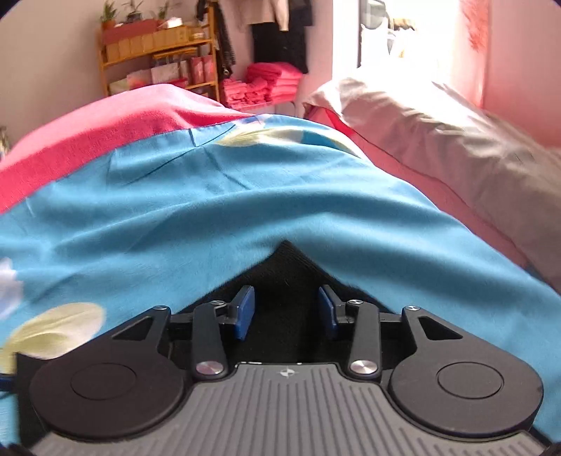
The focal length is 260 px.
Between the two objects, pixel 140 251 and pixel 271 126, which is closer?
pixel 140 251

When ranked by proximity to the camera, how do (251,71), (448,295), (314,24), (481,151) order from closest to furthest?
(448,295), (481,151), (314,24), (251,71)

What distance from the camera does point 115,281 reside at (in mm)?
182

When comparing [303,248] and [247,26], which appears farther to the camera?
[247,26]

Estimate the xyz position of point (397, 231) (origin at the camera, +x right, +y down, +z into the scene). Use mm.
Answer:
(92, 4, 200)

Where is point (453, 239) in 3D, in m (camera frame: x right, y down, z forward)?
(0.148, 0.012, 0.196)

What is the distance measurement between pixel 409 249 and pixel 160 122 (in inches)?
14.21

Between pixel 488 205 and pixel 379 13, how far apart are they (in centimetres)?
181.9

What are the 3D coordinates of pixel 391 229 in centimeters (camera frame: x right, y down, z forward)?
(8.7, 0.3, 20.2)

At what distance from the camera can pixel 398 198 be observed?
0.746ft

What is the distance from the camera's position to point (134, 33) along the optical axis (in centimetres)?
97.9

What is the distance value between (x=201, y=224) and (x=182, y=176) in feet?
0.323

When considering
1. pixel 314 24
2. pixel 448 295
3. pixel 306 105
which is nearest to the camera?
pixel 448 295

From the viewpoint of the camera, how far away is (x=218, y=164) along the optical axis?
11.76 inches

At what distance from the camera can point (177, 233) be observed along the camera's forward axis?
0.218 metres

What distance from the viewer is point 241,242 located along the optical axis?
0.205 meters

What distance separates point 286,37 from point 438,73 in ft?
3.552

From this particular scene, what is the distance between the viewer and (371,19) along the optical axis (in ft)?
4.585

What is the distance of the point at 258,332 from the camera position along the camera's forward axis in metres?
0.136

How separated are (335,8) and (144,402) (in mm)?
1924

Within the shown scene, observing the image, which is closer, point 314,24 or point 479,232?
point 479,232

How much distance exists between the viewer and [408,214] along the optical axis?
0.218 meters

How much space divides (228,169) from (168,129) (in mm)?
138
